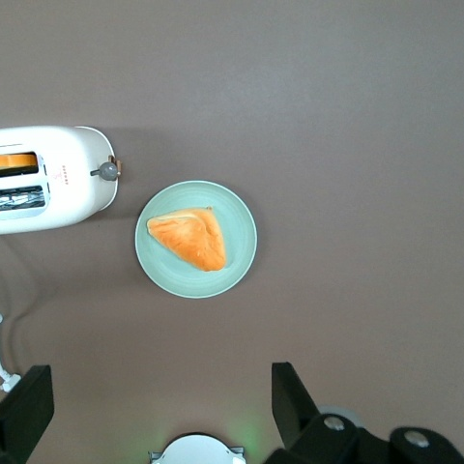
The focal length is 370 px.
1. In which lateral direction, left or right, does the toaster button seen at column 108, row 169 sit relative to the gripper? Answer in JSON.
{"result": "left"}
